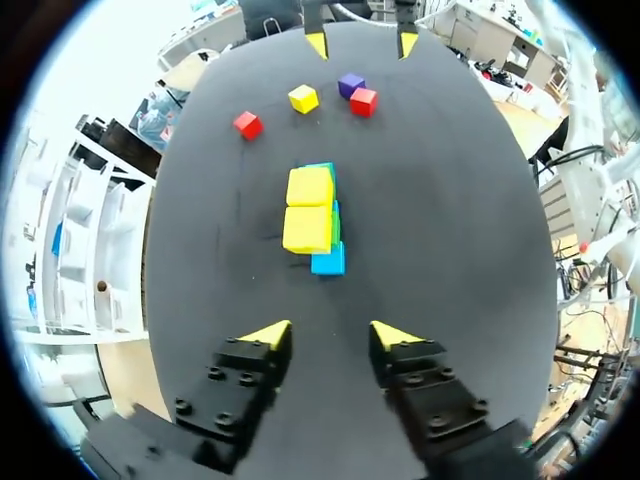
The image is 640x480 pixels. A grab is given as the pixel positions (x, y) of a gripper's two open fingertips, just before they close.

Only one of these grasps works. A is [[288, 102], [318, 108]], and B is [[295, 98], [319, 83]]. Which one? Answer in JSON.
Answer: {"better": "A", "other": "finger_hits_object"}

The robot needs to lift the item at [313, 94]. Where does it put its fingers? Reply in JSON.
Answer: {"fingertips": [[291, 112], [317, 94]]}

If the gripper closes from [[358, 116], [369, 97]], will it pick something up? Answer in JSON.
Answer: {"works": true}

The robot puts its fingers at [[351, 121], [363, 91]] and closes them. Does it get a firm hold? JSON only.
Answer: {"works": false, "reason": "blocked"}

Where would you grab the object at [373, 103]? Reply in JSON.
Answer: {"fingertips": [[335, 106], [390, 104]]}

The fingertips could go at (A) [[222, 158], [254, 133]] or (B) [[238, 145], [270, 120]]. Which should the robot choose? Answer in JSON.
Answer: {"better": "B", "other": "finger_hits_object"}

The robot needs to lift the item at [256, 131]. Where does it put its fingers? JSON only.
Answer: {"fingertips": [[238, 142], [268, 121]]}

